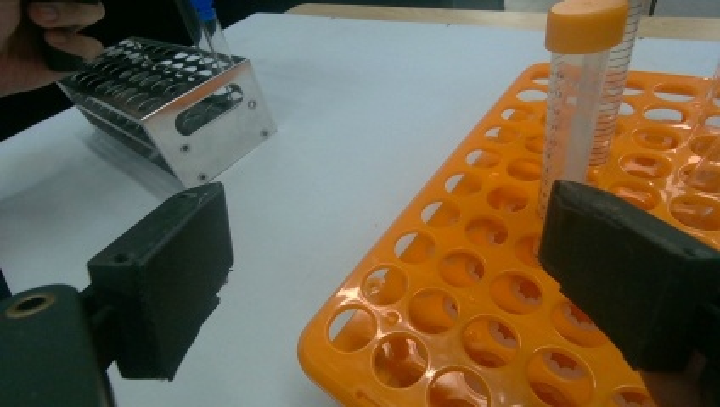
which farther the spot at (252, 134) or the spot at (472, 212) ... spot at (252, 134)
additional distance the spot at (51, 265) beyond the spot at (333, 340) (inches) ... 5.6
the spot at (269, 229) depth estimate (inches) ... 10.3
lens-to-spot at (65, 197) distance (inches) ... 13.9
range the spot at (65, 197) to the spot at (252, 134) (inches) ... 7.7
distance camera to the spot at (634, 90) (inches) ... 8.5
